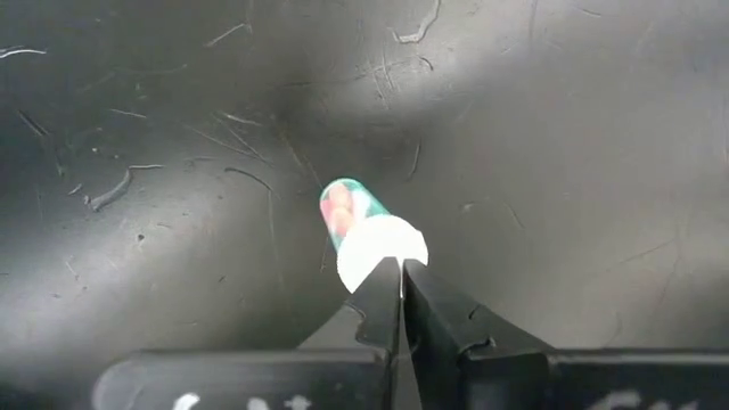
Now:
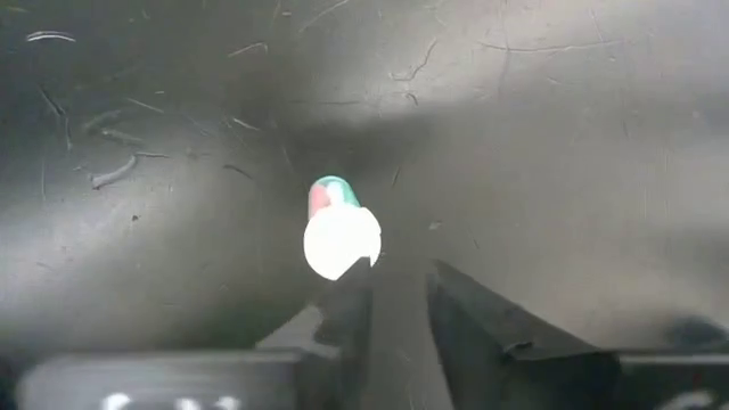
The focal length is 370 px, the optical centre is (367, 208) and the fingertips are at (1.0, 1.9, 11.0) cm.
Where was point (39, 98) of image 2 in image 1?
[20, 122]
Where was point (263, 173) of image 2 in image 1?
[269, 172]
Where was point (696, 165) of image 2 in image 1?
out of view
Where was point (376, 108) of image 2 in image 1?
[386, 80]
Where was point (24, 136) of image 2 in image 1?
[13, 165]
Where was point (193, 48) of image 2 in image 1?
[169, 41]
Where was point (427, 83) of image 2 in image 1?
[442, 43]
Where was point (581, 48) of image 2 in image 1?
out of view
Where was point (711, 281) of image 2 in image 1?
out of view
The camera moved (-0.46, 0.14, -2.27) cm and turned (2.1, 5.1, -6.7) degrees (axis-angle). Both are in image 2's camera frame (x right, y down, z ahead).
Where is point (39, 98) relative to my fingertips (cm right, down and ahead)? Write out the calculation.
Match in image 1: (20, 122)
Lens distortion: small
Corrected for the turn = (20, 122) rotated by (-2.1, -5.1, 6.7) degrees = (-30, 84)
Disparity in x = -30 - 39 = -69 px
Pixels from centre = -30 - 367 = -397 px
Depth = (focal length · move right - pixels from centre · move ahead) / disparity = (370 · (-0.46) - (-397) · (-2.27)) / (-69) = (-170.2 - 901.19) / (-69) = -1071.39 / (-69) = 15.5 cm
Right of the camera ≈ -14.0 cm
Down from the camera ≈ -4.7 cm
From the fingertips = (right, down, depth) - fingertips = (-14.0, -4.7, 15.5) - (1.0, 1.9, 11.0) = (-15.0, -6.6, 4.5) cm
Would the fingertips close on that exact spot? no
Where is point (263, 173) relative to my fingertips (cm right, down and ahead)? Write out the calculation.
Match in image 1: (269, 172)
Lens distortion: small
Corrected for the turn = (269, 172) rotated by (-2.1, -5.1, 6.7) degrees = (238, 171)
Disparity in x = 238 - 263 = -25 px
Pixels from centre = 238 - 367 = -129 px
Depth = (focal length · move right - pixels from centre · move ahead) / disparity = (370 · (-0.46) - (-129) · (-2.27)) / (-25) = (-170.2 - 292.83) / (-25) = -463.03 / (-25) = 18.5 cm
Right of the camera = (x - centre x) · depth / focal length = (263 - 367) · 18.5 / 370 = -5.2 cm
Down from the camera = (y - centre y) · depth / focal length = (173 - 208) · 18.5 / 370 = -1.8 cm
From the fingertips = (right, down, depth) - fingertips = (-5.2, -1.8, 18.5) - (1.0, 1.9, 11.0) = (-6.2, -3.7, 7.5) cm
Would the fingertips close on that exact spot? no
